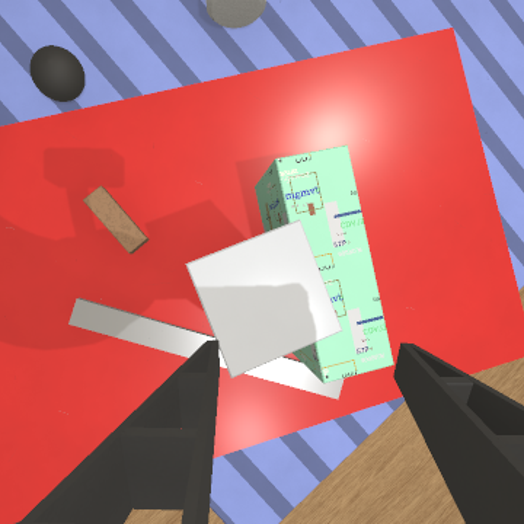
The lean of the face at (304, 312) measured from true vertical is 90 deg.
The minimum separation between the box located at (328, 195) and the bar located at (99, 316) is 0.007 m.
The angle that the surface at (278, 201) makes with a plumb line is 1 deg.
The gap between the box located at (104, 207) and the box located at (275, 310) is 0.046 m.
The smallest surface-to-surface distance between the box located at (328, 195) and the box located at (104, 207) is 0.109 m.
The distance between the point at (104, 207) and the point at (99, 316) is 0.099 m.
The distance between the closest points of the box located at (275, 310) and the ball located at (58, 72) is 0.178 m.
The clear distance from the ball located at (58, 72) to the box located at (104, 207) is 0.079 m.
